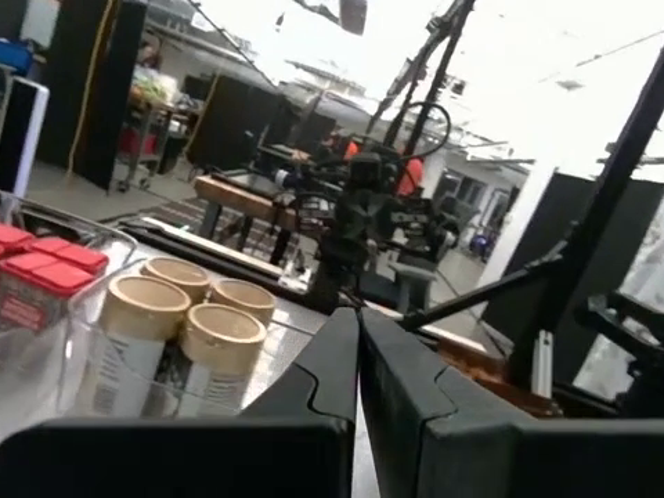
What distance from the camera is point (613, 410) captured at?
33.15 inches

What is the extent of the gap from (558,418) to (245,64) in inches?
188.83

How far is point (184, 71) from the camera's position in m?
4.833

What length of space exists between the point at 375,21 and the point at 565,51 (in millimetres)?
1828

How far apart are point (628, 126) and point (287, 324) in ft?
2.011

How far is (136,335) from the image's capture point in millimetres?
301

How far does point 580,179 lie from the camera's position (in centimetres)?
369.7

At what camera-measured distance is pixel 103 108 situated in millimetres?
4448

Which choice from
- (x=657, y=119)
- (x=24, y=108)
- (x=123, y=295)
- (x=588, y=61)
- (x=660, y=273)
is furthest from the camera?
(x=588, y=61)

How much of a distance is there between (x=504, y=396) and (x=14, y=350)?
656 mm

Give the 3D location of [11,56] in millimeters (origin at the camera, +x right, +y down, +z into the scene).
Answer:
(-3292, -1982, 4476)

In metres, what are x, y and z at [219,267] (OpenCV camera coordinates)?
(-0.198, 0.033, 0.779)

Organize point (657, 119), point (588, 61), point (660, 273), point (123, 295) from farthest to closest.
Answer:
point (588, 61) > point (660, 273) > point (657, 119) > point (123, 295)

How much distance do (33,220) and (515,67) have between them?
15.572 ft

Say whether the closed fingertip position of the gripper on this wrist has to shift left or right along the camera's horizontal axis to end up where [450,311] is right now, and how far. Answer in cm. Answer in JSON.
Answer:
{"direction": "right", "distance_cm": 19.8}

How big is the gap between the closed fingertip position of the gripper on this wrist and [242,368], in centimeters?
22.3

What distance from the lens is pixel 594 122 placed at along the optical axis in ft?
14.098

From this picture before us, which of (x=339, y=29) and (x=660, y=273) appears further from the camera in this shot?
(x=339, y=29)

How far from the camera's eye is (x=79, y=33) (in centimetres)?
431.9

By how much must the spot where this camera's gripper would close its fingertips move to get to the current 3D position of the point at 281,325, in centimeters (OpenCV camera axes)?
(-8.1, 9.2, 54.3)

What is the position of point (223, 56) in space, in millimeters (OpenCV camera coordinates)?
(-1167, -2065, 4764)

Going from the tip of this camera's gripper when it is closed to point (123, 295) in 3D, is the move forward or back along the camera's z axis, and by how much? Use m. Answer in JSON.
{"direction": "forward", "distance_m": 0.192}

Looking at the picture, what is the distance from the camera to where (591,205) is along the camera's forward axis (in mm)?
728

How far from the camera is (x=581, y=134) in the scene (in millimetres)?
4347

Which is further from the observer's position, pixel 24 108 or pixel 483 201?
pixel 483 201
